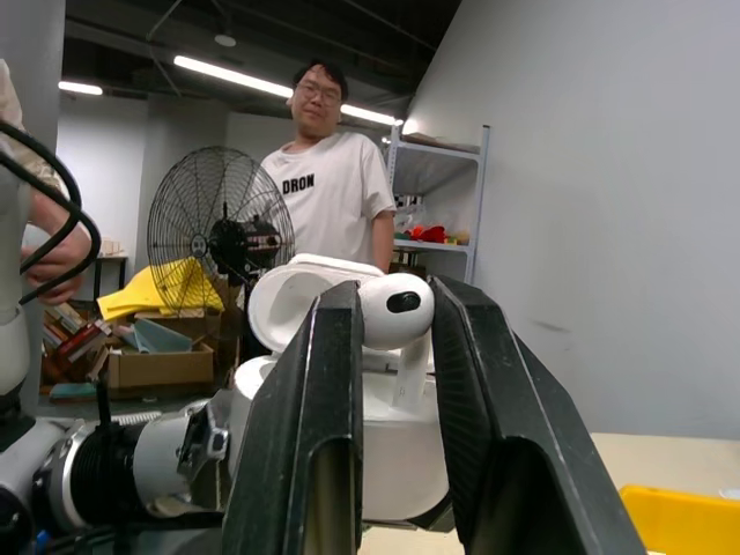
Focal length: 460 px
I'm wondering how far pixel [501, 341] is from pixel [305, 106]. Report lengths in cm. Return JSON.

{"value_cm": 127.6}

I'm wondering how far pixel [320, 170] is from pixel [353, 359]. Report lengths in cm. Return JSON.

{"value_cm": 123.1}

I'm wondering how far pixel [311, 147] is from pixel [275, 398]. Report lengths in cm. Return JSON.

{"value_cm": 128.9}

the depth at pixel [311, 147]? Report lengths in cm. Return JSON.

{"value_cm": 128.8}

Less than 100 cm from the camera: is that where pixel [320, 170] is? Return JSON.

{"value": false}

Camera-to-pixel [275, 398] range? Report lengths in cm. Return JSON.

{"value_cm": 6.5}

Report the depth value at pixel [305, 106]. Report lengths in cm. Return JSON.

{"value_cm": 124.1}

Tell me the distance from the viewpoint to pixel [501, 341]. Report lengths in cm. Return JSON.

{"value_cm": 7.0}

